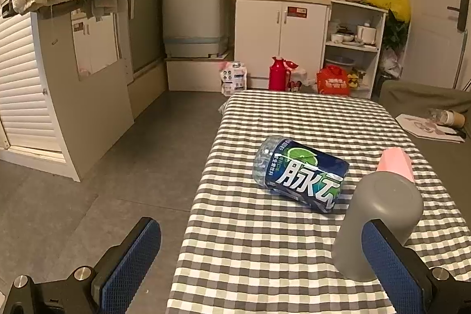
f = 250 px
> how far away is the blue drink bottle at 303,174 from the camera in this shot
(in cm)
28.8
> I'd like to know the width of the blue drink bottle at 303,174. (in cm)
6.6
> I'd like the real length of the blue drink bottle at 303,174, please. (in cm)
11.0
